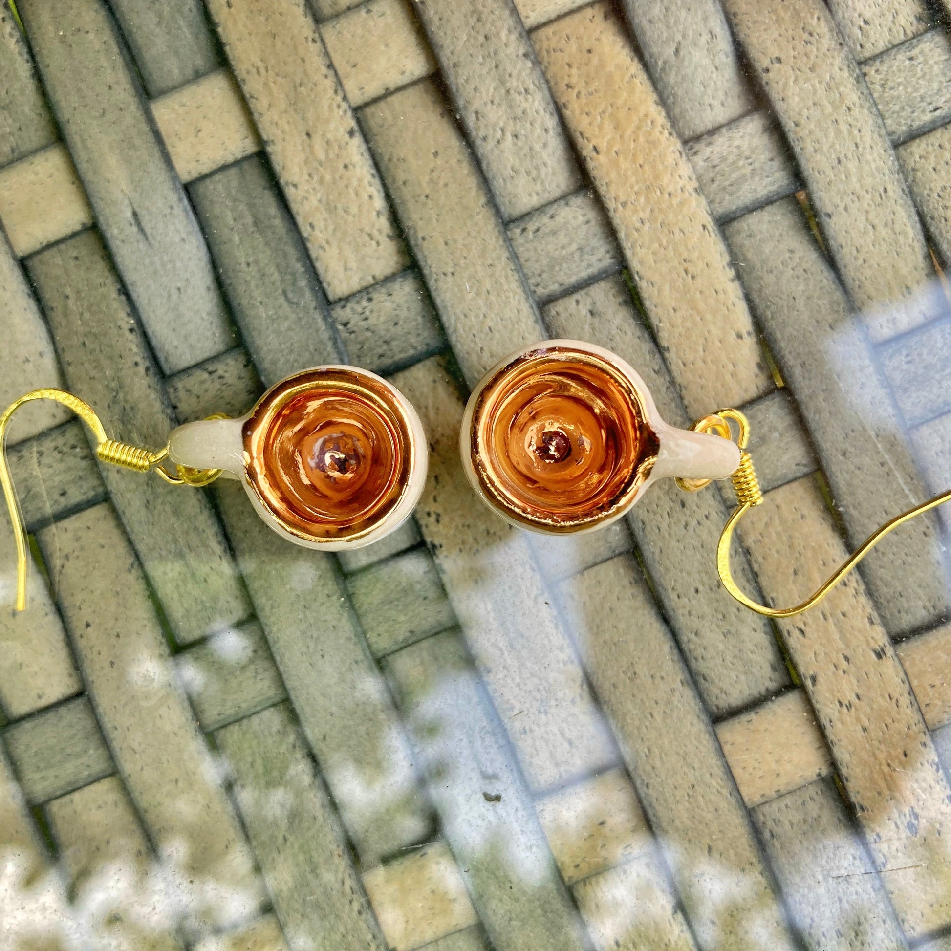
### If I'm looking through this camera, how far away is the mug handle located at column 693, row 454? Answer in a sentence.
The estimated depth of the mug handle located at column 693, row 454 from the camera is 8.3 centimeters.

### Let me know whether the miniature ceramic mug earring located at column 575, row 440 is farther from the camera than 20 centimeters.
no

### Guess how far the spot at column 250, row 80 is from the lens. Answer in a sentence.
As far as I can tell, the spot at column 250, row 80 is 9.9 centimeters from the camera.

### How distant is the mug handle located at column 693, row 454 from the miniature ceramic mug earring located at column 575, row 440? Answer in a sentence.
The segment joining the miniature ceramic mug earring located at column 575, row 440 and the mug handle located at column 693, row 454 has a length of 1.2 centimeters.

